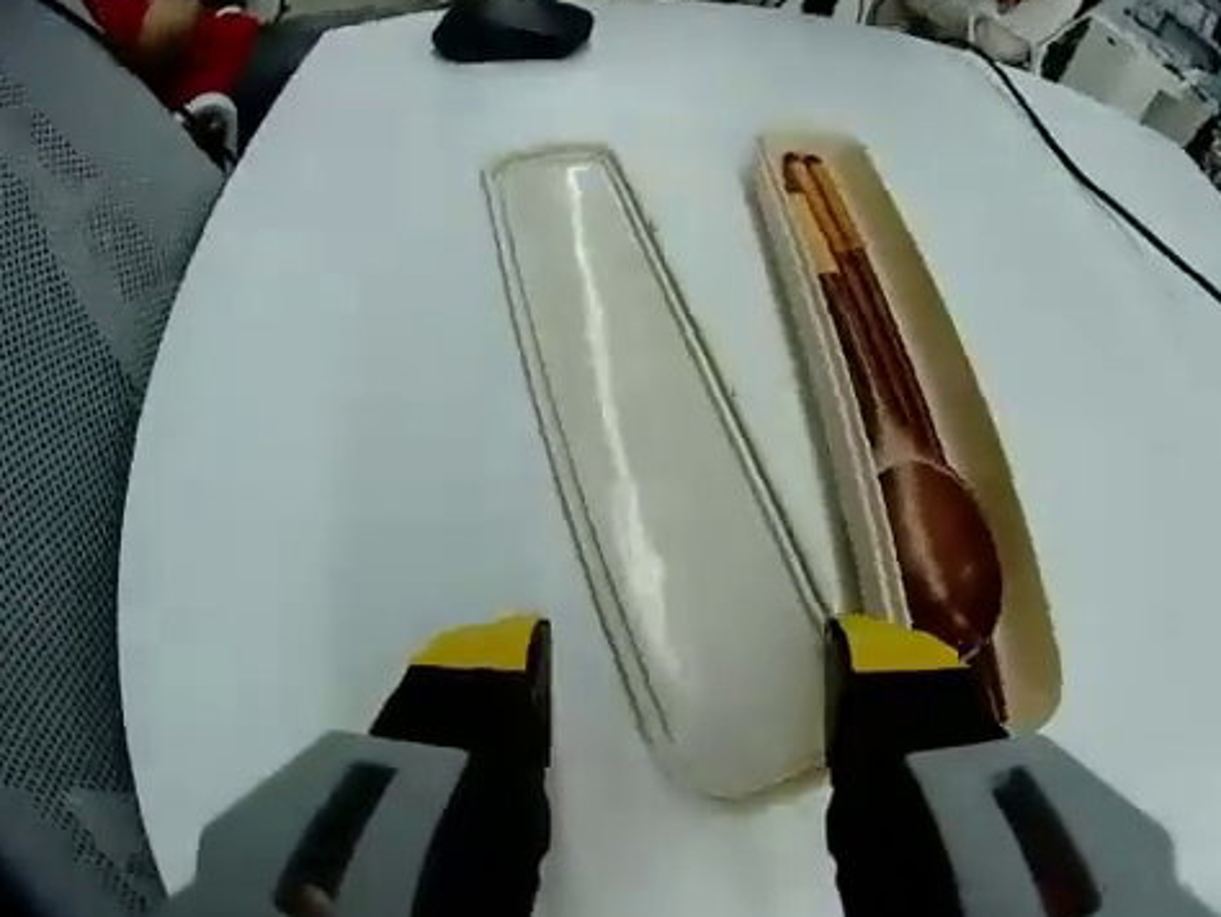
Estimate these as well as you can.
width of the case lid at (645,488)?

2.2 in

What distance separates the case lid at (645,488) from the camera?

5.8 in

